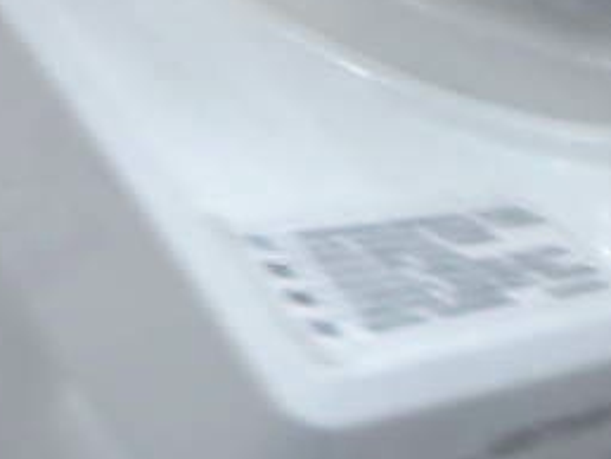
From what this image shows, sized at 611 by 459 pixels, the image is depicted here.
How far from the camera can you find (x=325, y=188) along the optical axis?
0.640 feet

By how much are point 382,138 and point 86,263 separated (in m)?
0.07

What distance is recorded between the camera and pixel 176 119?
0.19 meters

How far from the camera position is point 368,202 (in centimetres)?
19.8

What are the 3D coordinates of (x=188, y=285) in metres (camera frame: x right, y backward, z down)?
(-0.019, -0.170, 0.009)

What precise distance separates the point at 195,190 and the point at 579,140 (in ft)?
0.37

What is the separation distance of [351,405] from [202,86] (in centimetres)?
7.4

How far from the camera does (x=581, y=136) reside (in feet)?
0.85

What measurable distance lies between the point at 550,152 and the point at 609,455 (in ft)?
0.24

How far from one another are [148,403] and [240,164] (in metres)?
0.04

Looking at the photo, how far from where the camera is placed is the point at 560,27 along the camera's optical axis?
0.851 ft

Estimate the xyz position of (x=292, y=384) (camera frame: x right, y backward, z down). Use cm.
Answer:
(-0.2, -15.8, 2.3)

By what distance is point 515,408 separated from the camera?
0.20 m

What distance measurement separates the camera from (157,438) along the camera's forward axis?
0.18 m

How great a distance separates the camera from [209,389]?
0.557 ft

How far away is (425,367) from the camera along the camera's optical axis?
172mm

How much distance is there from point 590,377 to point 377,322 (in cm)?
6.0

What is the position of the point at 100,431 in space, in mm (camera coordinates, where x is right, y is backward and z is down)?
(-38, -197, 37)
